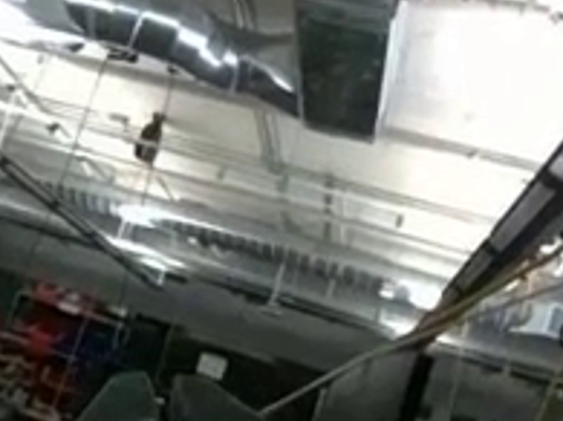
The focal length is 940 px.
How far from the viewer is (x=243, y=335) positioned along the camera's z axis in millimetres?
4866

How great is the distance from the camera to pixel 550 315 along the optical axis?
5010mm

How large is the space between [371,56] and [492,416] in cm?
234.8

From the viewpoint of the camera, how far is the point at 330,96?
3.605 m

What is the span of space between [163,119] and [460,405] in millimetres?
2061

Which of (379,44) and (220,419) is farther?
(379,44)

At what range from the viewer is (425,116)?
158.82 inches

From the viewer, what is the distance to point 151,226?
4930mm

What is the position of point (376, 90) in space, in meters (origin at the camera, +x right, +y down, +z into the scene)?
(0.312, -0.417, 3.460)

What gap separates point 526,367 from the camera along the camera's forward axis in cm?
493.7

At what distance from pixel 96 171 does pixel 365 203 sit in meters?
1.402

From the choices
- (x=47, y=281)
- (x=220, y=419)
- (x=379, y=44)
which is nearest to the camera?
(x=220, y=419)

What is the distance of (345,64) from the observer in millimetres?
3350

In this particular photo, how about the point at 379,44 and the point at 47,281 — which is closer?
the point at 379,44

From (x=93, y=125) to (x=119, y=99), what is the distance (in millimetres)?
214

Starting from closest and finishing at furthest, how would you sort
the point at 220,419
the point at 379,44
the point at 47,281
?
1. the point at 220,419
2. the point at 379,44
3. the point at 47,281

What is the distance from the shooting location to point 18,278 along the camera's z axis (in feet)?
15.581

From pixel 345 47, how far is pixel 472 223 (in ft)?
6.311

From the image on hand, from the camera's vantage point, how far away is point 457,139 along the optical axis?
4132mm

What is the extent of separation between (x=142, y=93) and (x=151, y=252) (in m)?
0.824

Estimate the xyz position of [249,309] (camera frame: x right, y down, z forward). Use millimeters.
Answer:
(-182, 520, 4918)

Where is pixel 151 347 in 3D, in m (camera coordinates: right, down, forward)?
(-0.673, 0.705, 4.756)
